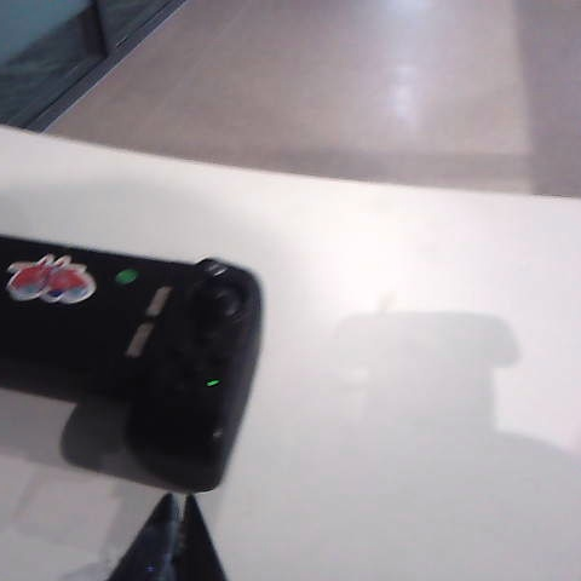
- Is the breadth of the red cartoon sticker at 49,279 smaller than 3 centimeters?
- Nope
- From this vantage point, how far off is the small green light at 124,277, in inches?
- I'd estimate 10.9 inches.
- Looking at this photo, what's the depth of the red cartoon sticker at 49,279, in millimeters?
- It's about 278 millimeters away.
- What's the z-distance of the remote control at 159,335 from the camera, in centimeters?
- The camera is 24.4 centimeters from the remote control at 159,335.
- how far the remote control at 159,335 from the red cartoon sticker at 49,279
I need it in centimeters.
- My estimate is 7.3 centimeters.
